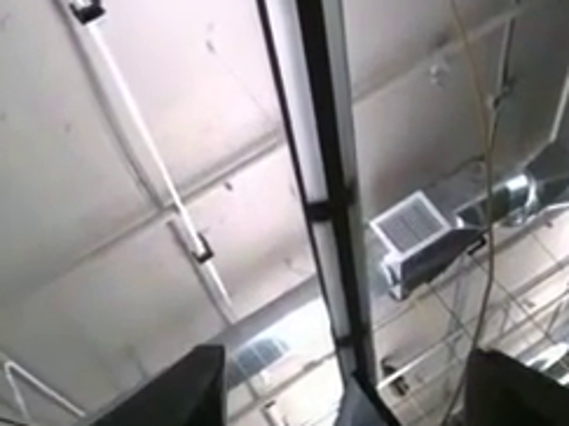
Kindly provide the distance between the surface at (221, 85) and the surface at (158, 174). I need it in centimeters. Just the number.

44.8

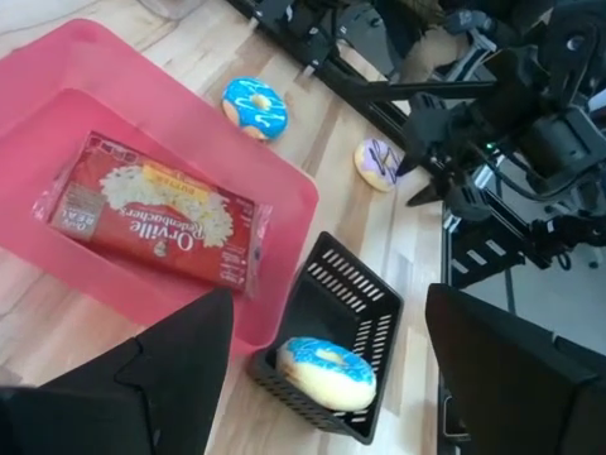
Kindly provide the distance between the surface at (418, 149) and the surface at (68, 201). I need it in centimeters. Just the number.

34.8

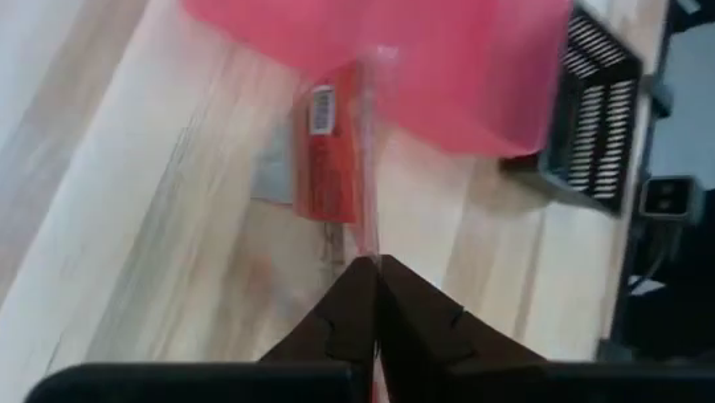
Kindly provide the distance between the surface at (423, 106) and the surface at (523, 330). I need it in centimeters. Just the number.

23.0

